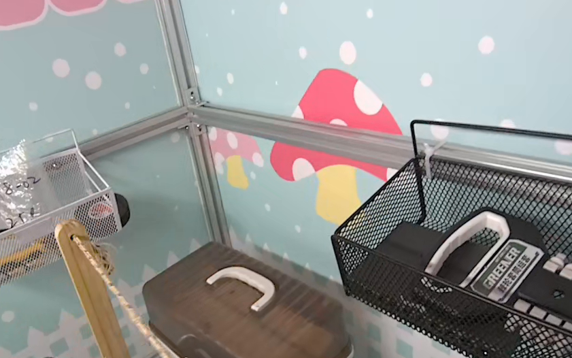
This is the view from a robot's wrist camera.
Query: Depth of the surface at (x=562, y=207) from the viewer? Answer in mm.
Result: Looks like 440 mm.
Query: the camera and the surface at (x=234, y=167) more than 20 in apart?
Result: Yes.
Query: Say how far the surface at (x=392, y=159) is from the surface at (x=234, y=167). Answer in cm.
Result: That's roughly 42.1 cm.
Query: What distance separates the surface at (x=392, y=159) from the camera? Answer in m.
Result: 0.568 m, roughly.
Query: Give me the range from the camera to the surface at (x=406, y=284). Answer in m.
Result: 0.417 m, roughly.
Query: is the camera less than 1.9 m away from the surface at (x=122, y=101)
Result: Yes.
